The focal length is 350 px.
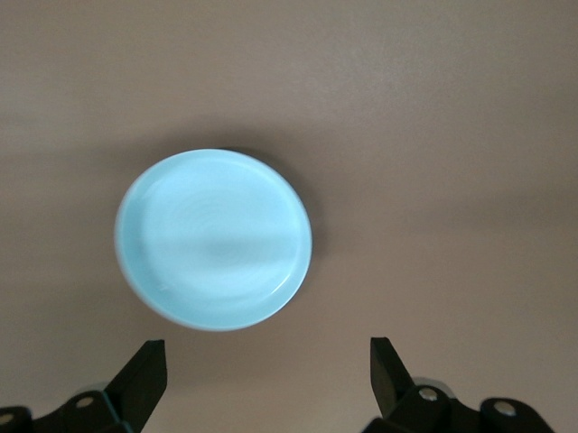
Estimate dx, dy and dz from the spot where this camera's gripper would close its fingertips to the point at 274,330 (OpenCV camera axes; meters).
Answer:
(-0.008, 0.062, 0.213)

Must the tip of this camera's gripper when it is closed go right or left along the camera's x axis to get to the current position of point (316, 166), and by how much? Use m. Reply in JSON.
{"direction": "right", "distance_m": 0.034}

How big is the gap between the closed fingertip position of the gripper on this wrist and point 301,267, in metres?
0.178

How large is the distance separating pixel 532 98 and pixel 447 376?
0.303m

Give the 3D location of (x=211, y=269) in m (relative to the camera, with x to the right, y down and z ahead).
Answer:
(-0.080, 0.052, 0.353)

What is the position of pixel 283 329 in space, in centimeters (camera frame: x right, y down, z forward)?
(-0.9, 12.1, 37.7)

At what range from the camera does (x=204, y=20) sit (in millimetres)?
289

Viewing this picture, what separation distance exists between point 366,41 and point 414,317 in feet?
0.907

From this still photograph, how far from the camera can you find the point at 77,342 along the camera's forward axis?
14.89 inches

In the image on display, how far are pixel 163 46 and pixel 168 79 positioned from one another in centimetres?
2.7

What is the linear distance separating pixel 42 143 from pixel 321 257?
283 mm

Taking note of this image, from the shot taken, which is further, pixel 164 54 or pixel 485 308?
pixel 485 308

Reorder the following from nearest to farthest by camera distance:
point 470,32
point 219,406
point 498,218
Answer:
point 470,32 → point 498,218 → point 219,406

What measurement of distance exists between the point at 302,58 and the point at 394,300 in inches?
10.03

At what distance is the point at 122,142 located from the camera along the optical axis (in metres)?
0.318

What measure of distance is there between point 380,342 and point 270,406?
323mm

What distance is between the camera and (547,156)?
325mm

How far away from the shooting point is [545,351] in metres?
0.388

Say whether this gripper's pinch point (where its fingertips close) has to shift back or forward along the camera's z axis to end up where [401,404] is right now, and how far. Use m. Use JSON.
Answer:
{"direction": "back", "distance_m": 0.063}

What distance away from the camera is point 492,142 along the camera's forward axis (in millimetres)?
320

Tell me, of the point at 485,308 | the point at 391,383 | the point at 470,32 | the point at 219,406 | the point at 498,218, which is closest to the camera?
the point at 391,383

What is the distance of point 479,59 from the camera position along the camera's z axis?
0.300 meters

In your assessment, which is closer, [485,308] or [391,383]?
[391,383]

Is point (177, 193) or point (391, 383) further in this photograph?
point (177, 193)

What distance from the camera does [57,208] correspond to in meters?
0.335

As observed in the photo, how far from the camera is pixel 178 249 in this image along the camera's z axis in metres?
0.347

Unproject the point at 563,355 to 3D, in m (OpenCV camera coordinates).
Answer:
(0.305, 0.155, 0.389)
